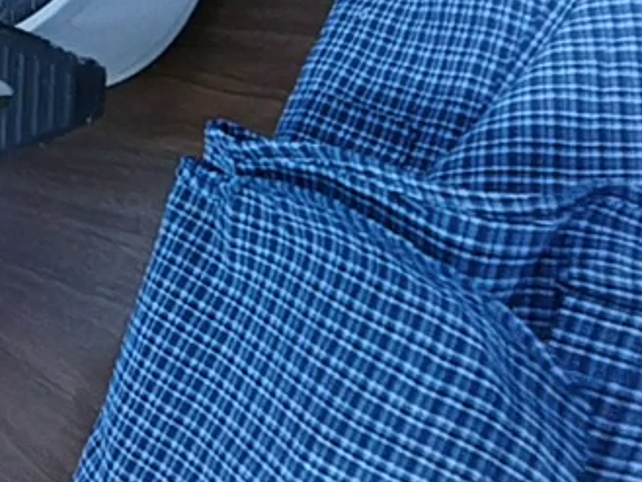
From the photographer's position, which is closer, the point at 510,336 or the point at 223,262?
the point at 510,336

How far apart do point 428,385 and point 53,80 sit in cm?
12.0

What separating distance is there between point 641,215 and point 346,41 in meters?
0.131

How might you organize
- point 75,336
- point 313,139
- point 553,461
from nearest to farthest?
1. point 553,461
2. point 313,139
3. point 75,336

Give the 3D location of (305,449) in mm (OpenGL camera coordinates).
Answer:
(-4, -59, -181)

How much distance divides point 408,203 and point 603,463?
9.2 cm

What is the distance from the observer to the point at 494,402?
0.166 metres

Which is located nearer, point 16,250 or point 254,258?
point 254,258

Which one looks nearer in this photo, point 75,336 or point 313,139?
point 313,139

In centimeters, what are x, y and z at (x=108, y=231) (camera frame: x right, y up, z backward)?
(-9.5, 0.4, -28.7)

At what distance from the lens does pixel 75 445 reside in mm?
260

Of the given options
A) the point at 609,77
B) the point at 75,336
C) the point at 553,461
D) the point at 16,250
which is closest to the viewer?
the point at 553,461

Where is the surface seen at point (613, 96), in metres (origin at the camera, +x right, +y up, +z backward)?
(0.092, 0.043, -0.189)

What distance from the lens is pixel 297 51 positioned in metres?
0.274

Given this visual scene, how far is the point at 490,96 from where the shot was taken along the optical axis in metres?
0.219

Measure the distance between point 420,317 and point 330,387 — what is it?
0.105 ft

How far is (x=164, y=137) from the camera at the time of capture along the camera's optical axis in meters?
0.289

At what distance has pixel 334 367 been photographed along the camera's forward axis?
18.4 centimetres

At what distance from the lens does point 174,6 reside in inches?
11.00

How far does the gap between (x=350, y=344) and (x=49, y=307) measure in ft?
0.554

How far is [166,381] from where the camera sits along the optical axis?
0.208 m

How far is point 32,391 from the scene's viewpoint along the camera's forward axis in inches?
10.93

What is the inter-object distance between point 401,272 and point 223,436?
0.073 meters
